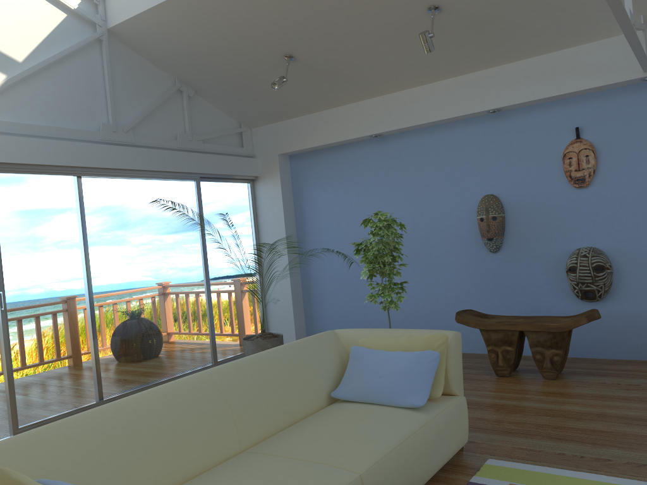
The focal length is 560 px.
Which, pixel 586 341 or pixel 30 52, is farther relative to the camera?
pixel 586 341

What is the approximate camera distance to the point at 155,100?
541 cm

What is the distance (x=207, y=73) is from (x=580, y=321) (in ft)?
13.0

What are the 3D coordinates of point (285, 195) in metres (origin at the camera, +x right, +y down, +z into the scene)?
(-0.42, -0.53, 6.31)

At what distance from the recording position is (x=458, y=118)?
5.15 meters

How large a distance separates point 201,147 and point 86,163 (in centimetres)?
137

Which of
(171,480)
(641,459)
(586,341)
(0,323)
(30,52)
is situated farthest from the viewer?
(586,341)

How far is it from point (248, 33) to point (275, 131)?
1.57m

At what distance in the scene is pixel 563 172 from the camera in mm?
4754

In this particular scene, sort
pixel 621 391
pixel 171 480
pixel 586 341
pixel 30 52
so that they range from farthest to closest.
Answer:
pixel 586 341 > pixel 30 52 > pixel 621 391 > pixel 171 480

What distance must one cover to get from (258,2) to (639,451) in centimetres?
395

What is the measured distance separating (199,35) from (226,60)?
383 mm

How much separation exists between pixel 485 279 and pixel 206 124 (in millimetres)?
3254

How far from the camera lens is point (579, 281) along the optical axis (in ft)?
15.0

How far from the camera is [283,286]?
20.7 feet

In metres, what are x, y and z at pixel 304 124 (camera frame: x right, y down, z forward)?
(-0.20, -1.27, 6.01)

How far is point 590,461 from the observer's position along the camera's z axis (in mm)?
2763

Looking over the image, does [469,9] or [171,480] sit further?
[469,9]

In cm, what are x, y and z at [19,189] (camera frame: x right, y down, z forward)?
(-230, -41, 425)

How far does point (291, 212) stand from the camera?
6.37m

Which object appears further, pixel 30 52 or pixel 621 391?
pixel 30 52

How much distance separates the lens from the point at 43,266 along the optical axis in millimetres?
4357

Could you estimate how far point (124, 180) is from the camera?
16.5 feet
